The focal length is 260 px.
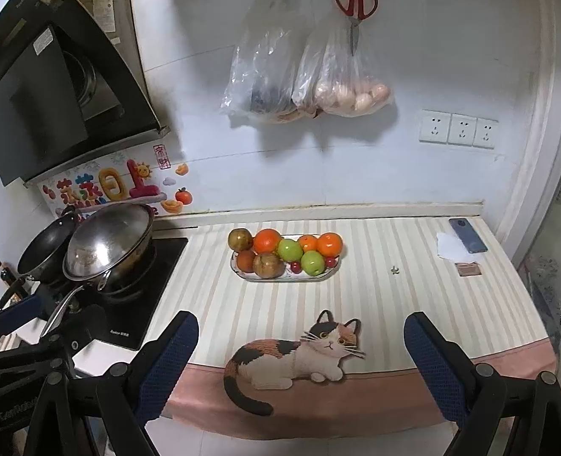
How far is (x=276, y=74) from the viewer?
46.7cm

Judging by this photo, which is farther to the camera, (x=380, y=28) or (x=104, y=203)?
(x=104, y=203)

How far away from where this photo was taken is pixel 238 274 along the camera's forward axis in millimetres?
637

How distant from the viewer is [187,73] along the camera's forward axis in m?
0.562

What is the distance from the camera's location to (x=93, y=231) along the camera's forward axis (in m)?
0.569

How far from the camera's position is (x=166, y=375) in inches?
3.31

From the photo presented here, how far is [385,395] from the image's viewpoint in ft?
1.245

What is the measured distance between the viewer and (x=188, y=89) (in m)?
0.593

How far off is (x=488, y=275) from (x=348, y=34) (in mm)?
692

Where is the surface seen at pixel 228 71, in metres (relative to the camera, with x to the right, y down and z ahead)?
(-0.134, -0.388, 0.559)

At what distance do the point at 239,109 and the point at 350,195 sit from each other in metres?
0.424

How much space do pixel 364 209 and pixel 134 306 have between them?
0.735 m

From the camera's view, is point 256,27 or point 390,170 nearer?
point 256,27

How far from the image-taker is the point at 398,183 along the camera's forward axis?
28.13 inches

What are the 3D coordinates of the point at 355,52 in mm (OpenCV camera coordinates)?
(152, -376, 450)

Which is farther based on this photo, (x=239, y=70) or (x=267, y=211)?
(x=267, y=211)

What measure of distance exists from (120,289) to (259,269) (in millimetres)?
397
